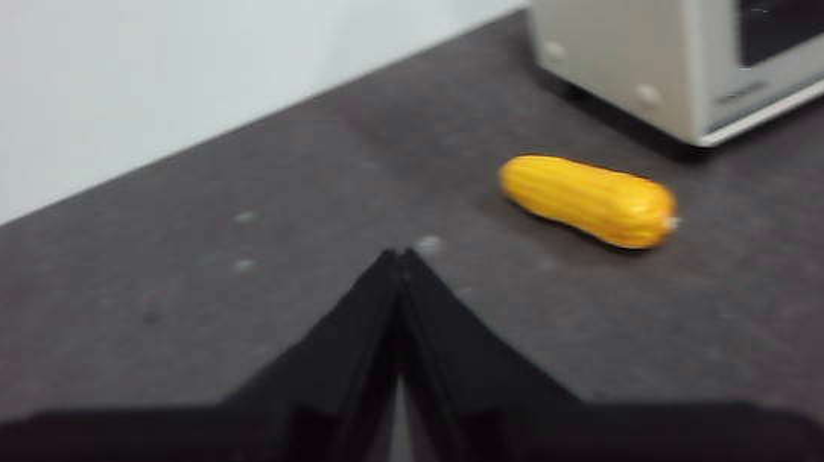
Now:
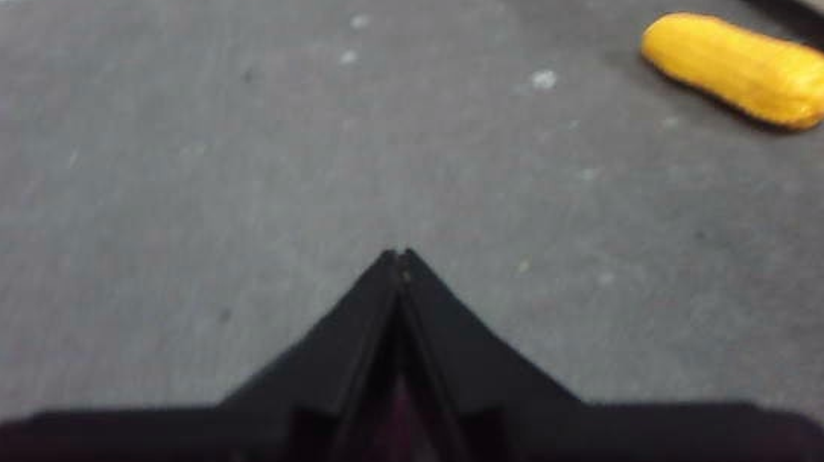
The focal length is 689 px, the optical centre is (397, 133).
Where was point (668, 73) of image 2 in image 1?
[530, 211]
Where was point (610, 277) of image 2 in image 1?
out of view
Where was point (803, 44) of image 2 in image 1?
[633, 145]
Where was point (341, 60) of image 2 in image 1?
[237, 270]
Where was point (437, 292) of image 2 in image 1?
on the gripper
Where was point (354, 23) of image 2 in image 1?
[240, 220]
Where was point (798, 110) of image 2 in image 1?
[644, 237]
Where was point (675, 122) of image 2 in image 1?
[548, 264]
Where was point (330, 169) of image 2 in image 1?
hidden
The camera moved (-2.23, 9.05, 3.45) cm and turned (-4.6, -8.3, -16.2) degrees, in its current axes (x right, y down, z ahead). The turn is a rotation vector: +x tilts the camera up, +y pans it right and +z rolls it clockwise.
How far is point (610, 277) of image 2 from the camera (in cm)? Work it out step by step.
Same point in image 1: out of view, so can't triangulate
Estimated depth ≈ 30.6 cm
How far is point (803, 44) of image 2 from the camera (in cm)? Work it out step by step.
Same point in image 1: (633, 145)
Lens distortion: small
With the camera's turn undone = (633, 145) rotated by (4.6, 8.3, 16.2) degrees = (743, 173)
Parallax in y = 173 - 44 = 129 px
Pixels from centre = 173 - 133 = 40 px
Depth = (focal length * move down - pixels from centre * move ahead) / parallax = (689 * 9.05 - 40 * 3.45) / 129 = (6235.45 - 138) / 129 = 6097.45 / 129 = 47.3 cm
